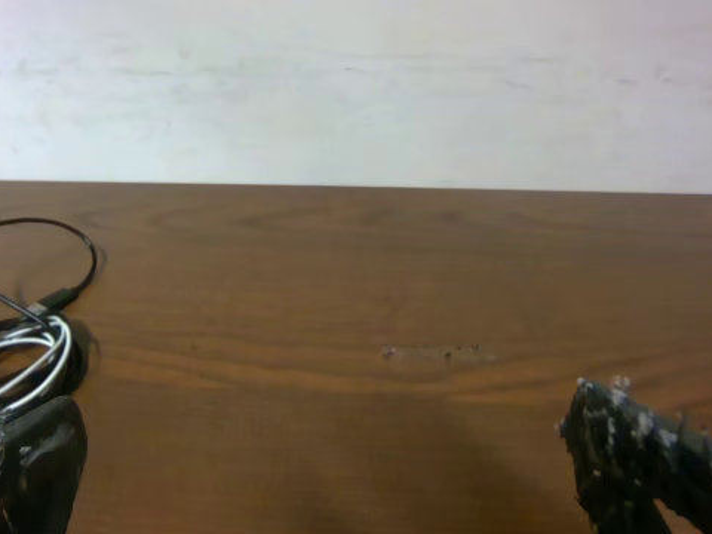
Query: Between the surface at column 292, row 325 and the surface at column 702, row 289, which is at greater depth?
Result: surface at column 702, row 289
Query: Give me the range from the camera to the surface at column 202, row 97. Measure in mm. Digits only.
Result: 550
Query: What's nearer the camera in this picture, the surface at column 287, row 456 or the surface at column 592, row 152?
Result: surface at column 287, row 456
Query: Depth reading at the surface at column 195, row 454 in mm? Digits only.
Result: 274
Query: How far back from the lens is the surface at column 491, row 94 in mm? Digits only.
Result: 546
